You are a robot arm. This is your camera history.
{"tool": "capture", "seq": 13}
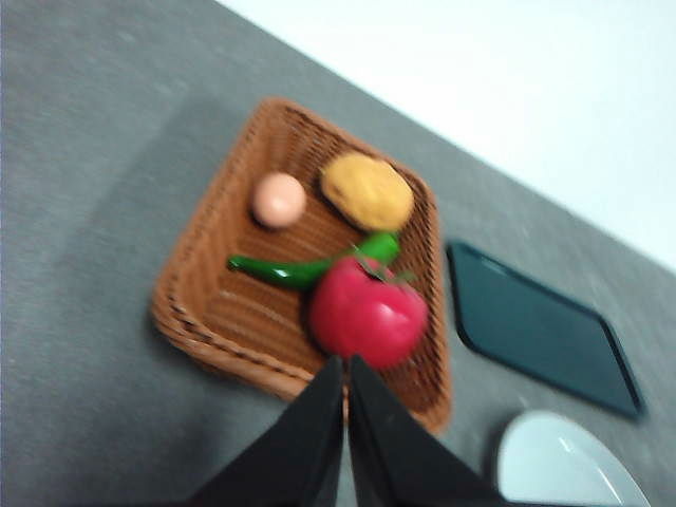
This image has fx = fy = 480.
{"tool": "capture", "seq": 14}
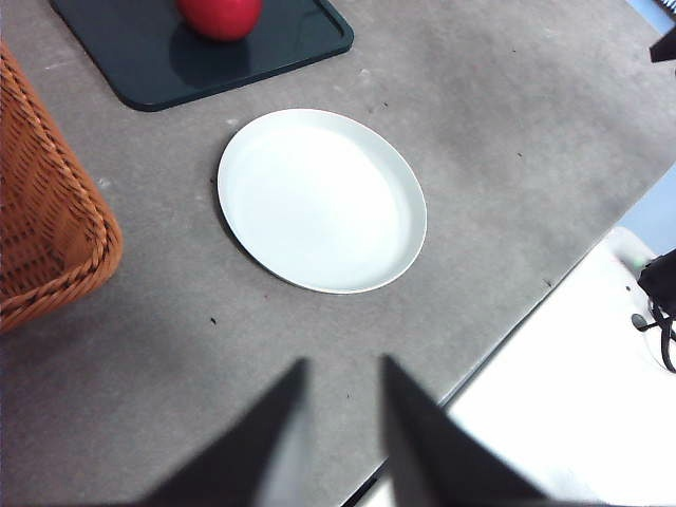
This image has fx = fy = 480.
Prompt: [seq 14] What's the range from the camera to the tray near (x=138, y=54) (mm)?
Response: 428

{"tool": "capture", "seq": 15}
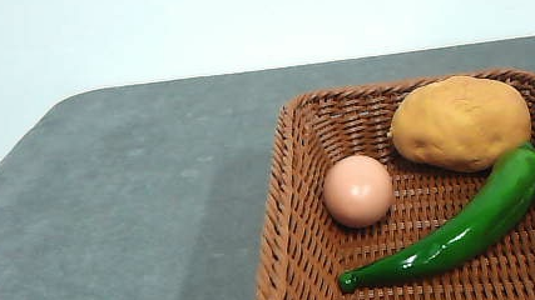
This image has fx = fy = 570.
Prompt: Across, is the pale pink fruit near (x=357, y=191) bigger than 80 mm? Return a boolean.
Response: false

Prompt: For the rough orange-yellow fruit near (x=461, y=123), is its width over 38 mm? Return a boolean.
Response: true

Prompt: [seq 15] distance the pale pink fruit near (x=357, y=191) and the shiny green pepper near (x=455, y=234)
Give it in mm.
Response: 63

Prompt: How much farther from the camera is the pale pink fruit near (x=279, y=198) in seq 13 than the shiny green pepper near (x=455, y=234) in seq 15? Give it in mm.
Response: 68

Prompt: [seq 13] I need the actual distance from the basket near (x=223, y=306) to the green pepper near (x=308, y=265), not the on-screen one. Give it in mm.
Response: 72

